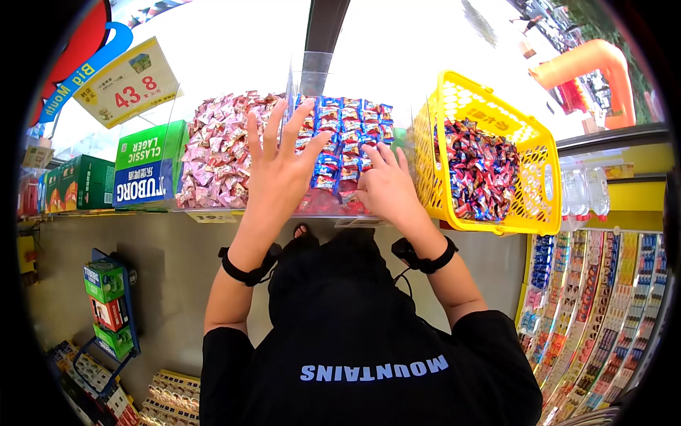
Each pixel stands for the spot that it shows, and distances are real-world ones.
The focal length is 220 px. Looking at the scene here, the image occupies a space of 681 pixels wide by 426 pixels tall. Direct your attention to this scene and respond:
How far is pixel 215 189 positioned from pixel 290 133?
0.240 m

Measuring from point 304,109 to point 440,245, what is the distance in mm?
282

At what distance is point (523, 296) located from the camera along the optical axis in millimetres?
2120

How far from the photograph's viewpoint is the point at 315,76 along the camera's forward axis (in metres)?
0.419

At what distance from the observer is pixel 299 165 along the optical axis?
0.258 meters

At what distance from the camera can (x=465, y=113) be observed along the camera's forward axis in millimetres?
433

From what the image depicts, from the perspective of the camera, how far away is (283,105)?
22.4cm

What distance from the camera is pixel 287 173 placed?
255 millimetres

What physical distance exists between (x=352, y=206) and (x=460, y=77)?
14.43 inches

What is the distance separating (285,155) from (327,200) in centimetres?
23.9

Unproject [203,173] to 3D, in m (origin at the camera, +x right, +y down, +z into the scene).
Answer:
(-0.295, -0.096, 0.361)

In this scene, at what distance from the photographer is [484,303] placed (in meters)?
0.323

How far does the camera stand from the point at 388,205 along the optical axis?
1.053 ft

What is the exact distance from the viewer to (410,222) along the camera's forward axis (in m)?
0.311

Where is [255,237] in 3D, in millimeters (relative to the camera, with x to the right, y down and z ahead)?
(-122, 22, 265)

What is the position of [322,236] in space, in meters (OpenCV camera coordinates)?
(-0.184, 0.112, 1.537)

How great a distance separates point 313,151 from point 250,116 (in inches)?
3.77
